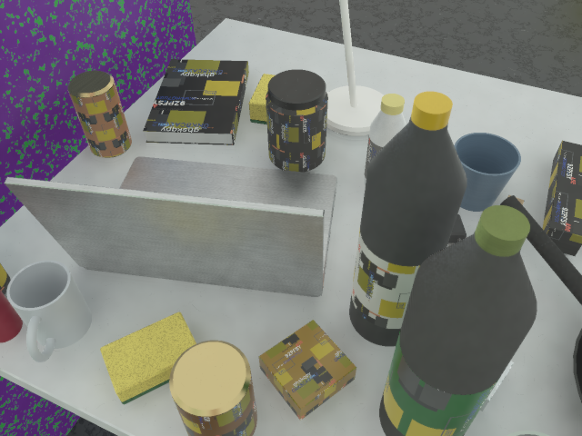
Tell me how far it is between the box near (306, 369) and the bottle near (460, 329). About 24.5 cm apart.
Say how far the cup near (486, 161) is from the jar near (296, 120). Looks like 28.2 cm.
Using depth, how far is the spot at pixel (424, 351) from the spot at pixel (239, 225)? Around 21.9 cm, point to point.
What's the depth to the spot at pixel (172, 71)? About 96.9 cm from the camera.
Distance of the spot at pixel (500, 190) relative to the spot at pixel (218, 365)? Roughly 46.1 cm in a straight line.
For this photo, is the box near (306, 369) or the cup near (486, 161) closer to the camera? The box is nearer.
